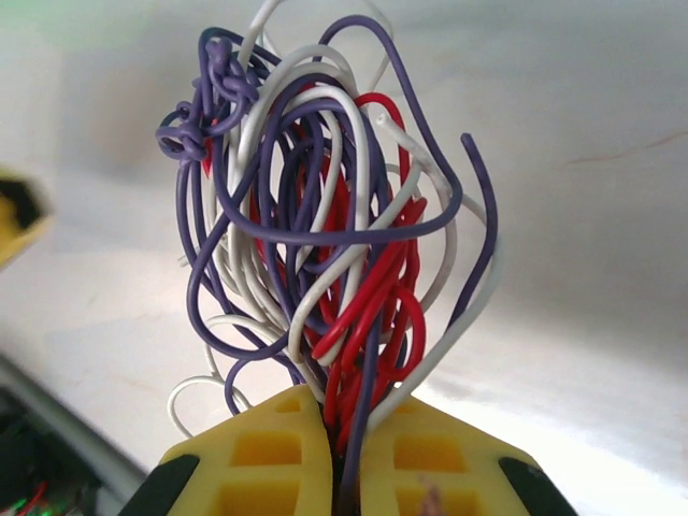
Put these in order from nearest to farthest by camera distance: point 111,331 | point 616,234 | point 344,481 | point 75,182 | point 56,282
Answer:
1. point 344,481
2. point 616,234
3. point 111,331
4. point 75,182
5. point 56,282

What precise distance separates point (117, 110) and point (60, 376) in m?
0.224

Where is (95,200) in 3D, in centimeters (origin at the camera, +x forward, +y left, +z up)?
(30.7, 18.1, 4.2)

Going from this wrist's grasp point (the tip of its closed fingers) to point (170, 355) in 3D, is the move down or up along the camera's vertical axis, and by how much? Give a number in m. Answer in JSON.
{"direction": "down", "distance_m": 0.027}

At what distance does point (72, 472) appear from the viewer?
0.334 m

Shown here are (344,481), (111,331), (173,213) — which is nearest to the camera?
(344,481)

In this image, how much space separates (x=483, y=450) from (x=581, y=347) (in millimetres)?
90

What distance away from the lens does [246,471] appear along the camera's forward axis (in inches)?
2.37

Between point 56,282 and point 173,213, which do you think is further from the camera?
point 56,282

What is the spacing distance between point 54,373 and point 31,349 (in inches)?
1.85

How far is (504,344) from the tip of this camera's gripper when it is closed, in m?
0.080

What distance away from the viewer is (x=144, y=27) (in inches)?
10.48

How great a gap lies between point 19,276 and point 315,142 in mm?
438

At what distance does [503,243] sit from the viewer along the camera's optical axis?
0.488 ft

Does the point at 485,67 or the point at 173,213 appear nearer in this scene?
the point at 485,67

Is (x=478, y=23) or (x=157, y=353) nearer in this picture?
(x=478, y=23)

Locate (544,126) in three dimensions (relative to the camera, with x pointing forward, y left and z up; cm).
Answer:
(14.0, -6.8, 4.4)

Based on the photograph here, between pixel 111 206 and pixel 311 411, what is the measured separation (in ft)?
0.899

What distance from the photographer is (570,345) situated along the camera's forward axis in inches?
5.43

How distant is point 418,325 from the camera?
0.227ft

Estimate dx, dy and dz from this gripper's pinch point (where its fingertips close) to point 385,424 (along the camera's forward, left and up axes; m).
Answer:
(-0.021, -0.006, 0.005)

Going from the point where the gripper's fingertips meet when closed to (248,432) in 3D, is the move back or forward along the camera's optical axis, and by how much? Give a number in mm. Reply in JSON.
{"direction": "back", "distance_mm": 24}

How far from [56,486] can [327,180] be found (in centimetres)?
41.6

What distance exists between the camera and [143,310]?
27.6 cm

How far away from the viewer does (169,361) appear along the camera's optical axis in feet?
0.859

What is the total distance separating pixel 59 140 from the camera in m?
0.336

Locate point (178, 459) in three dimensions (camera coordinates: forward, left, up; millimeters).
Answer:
(63, 24, -30)
